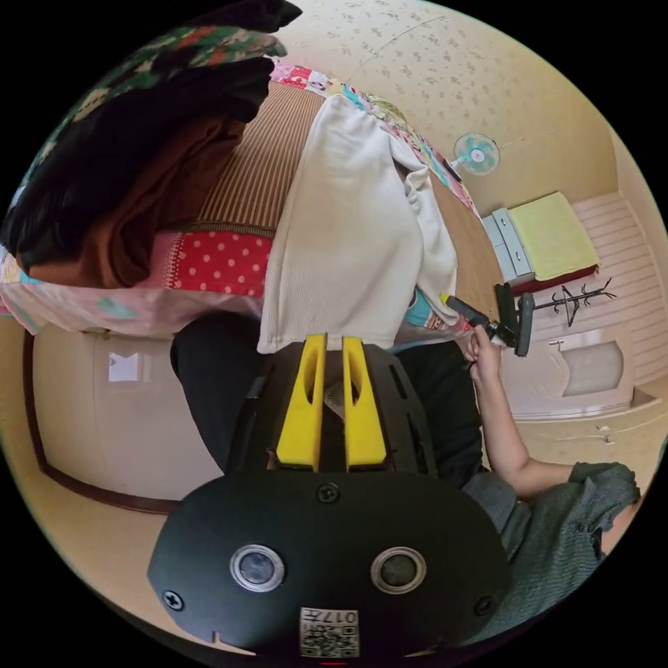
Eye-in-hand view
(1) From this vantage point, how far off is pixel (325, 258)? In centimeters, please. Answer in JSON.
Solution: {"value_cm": 30.4}
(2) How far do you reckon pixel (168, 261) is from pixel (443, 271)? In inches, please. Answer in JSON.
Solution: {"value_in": 25.4}
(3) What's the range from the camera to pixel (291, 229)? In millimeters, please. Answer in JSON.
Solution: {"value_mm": 274}
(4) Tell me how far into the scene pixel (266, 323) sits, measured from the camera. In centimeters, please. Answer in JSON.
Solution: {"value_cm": 26.8}
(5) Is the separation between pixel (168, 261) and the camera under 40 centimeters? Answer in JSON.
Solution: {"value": true}
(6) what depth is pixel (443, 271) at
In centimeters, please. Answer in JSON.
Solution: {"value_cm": 51.3}
